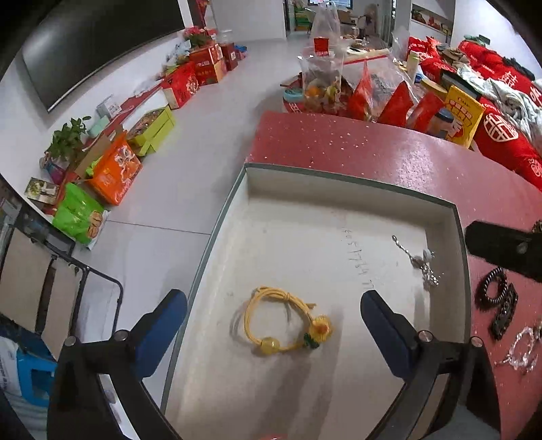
From this vantage point, how far off is the spot at x=116, y=198?
=> 99.6 cm, roughly.
Camera-to-spot at x=395, y=285 range?
=> 14.3 cm.
Let me know whether the spot at x=341, y=357 is farther from the camera than 6 cm. (Y/N)
=> Y.
How much distance separates the camera from the spot at x=258, y=235?
=> 18.0 cm or so.
From where this photo was taken, how far away is the spot at x=304, y=202?
=> I'd estimate 19.3 cm.
Range to the spot at x=423, y=102?
=> 38.2 cm from the camera.
Tell me how far into the scene the spot at x=323, y=314 sits, measured from the camera.
=> Looks like 13.9 cm.
